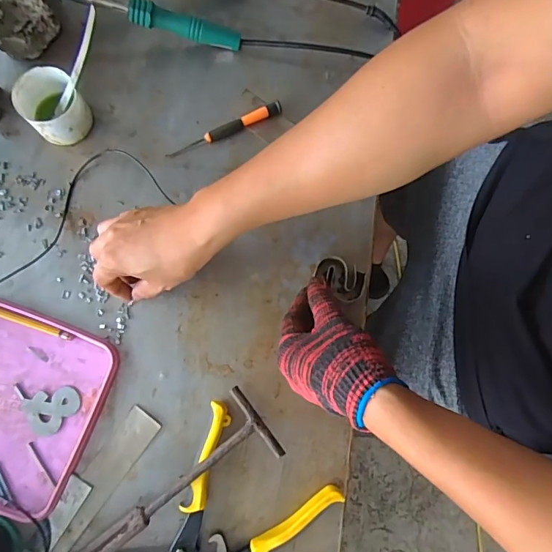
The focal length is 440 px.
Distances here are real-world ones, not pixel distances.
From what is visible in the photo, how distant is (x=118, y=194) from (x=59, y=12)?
9.04 inches

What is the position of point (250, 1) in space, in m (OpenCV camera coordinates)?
(-0.033, -0.347, 0.557)

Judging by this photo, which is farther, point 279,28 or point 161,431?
point 279,28

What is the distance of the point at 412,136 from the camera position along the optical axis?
30.7cm

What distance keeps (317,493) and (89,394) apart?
10.09 inches

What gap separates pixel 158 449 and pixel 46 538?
13.2 centimetres

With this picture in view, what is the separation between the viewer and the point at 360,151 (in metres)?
0.32

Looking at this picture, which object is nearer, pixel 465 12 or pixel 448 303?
pixel 465 12

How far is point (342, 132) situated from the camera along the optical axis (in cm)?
31.7

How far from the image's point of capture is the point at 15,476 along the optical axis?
43.9cm

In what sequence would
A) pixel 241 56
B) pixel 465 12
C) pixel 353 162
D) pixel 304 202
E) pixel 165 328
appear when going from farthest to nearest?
pixel 241 56, pixel 165 328, pixel 304 202, pixel 353 162, pixel 465 12

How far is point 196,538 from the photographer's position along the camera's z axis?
1.388ft

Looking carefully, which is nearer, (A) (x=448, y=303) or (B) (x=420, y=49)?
(B) (x=420, y=49)

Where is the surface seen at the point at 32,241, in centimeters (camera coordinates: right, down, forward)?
(-27.0, -3.8, 48.9)

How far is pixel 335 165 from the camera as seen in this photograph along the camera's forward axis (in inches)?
12.95

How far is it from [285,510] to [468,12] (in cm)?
44.9

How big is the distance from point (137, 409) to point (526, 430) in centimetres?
38.3

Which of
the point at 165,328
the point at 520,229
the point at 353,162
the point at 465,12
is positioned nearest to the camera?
the point at 465,12

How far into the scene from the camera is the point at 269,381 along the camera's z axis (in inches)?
18.43

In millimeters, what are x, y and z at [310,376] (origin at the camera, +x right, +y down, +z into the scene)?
(29, 85, 370)

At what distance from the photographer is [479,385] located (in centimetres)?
44.8

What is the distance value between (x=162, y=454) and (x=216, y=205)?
0.26 meters

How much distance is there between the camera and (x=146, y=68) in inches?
21.40
